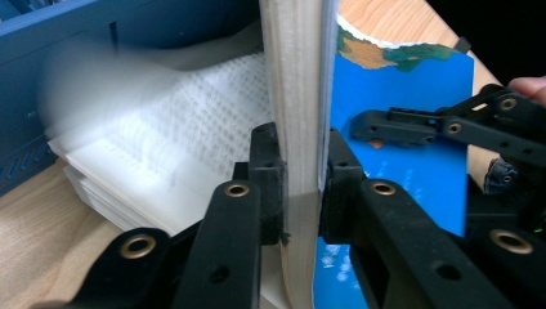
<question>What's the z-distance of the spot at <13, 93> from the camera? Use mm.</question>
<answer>It's roughly 99 millimetres from the lens.</answer>
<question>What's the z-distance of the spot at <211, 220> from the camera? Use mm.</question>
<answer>It's roughly 66 millimetres from the lens.</answer>
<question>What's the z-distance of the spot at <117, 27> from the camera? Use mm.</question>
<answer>It's roughly 116 millimetres from the lens.</answer>
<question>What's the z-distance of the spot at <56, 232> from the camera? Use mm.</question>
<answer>It's roughly 144 millimetres from the lens.</answer>
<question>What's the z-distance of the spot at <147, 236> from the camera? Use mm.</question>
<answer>It's roughly 63 millimetres from the lens.</answer>
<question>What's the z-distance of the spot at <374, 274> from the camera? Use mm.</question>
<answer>It's roughly 71 millimetres from the lens.</answer>
